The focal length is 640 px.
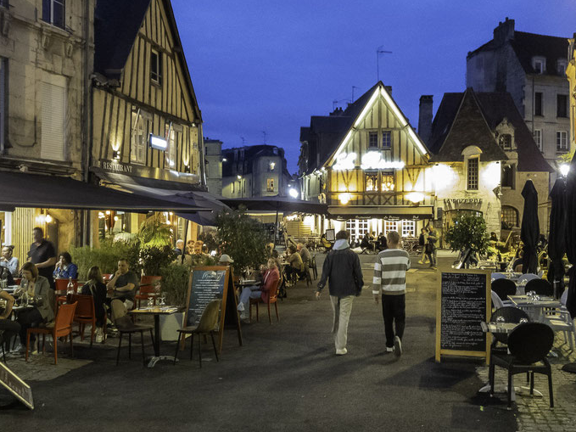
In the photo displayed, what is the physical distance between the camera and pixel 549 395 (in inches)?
250

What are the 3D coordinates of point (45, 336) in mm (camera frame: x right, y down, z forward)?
(-3684, 1827, 10000)

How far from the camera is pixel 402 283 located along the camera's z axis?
851 centimetres

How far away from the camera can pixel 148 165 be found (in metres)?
19.7

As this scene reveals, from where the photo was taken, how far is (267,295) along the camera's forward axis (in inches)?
455

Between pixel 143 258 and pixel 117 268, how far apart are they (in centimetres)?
65

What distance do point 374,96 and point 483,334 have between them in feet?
87.3

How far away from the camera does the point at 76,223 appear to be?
1515 cm

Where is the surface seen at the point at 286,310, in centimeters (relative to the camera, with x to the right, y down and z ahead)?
(-3, 190, 1299)

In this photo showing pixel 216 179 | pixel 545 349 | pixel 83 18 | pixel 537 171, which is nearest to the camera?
pixel 545 349

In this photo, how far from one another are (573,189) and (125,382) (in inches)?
232

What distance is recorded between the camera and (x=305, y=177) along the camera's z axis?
1800 inches

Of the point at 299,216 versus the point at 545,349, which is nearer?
the point at 545,349

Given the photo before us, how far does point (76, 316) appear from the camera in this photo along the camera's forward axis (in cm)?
915

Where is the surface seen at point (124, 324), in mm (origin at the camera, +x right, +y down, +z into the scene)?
(-2114, 1402, 8448)

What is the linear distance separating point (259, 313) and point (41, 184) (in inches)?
188

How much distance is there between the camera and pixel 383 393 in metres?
6.66

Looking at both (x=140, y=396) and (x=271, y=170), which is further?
(x=271, y=170)

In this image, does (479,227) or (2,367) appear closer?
(2,367)

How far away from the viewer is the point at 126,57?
17.2 m

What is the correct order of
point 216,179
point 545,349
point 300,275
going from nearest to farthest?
1. point 545,349
2. point 300,275
3. point 216,179

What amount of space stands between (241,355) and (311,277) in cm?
1203

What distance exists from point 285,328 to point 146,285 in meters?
2.57
